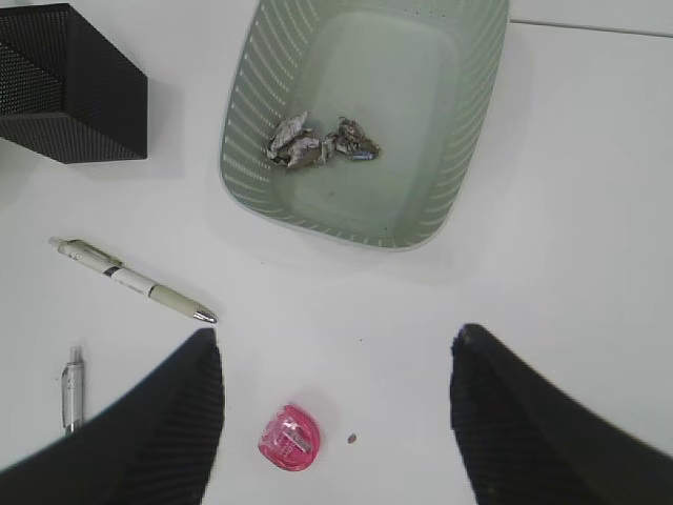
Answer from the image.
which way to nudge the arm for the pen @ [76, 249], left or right Left.
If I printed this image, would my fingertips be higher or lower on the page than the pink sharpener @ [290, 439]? Higher.
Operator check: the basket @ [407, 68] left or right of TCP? Right.
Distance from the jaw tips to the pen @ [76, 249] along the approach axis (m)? ~0.270 m.
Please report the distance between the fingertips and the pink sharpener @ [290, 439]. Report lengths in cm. ~27.6 cm.
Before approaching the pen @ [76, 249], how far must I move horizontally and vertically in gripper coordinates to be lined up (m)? 0.196 m to the left and 0.108 m down.
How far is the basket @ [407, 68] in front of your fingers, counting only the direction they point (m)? ~0.326 m.
